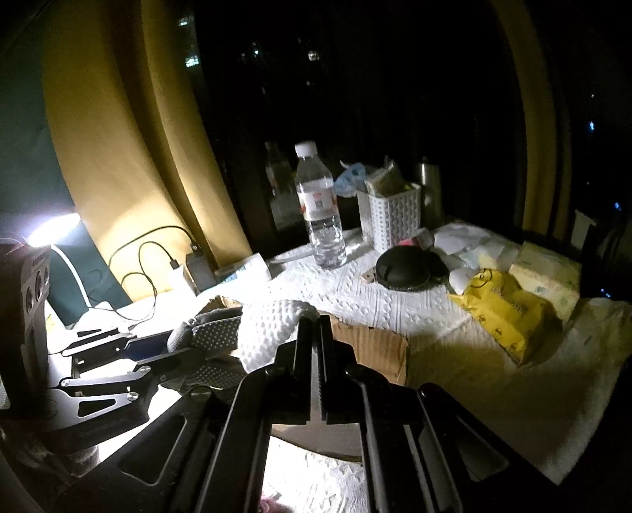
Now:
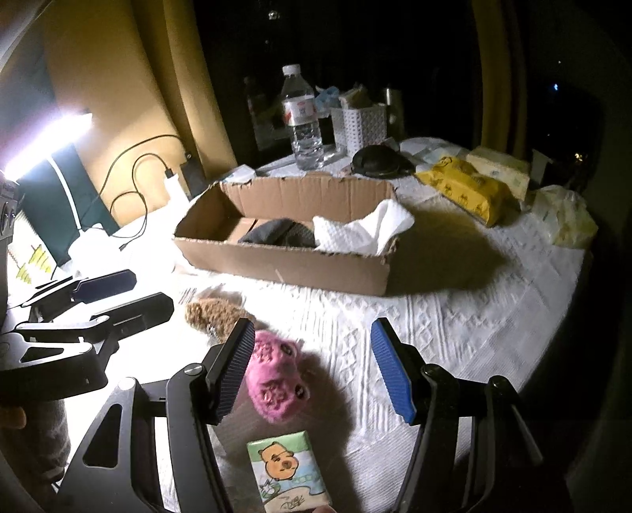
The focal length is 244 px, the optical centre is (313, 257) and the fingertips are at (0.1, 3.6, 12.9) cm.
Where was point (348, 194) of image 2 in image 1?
[357, 341]
